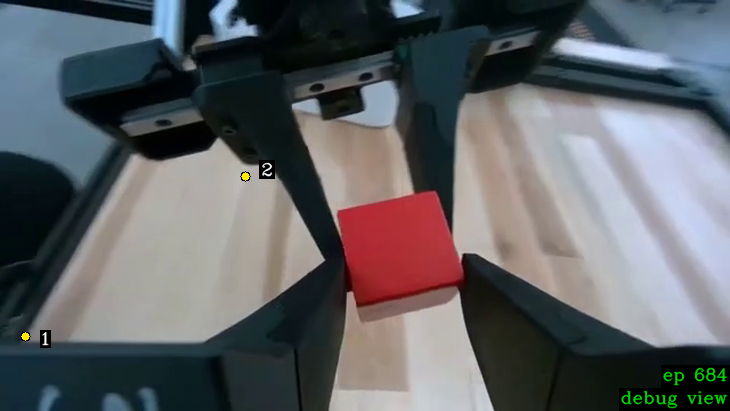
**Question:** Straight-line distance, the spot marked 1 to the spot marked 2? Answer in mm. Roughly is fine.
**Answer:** Approximately 177 millimeters

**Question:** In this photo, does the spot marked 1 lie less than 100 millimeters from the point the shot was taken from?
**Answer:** No

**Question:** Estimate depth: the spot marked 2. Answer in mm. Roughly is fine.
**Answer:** Approximately 325 millimeters

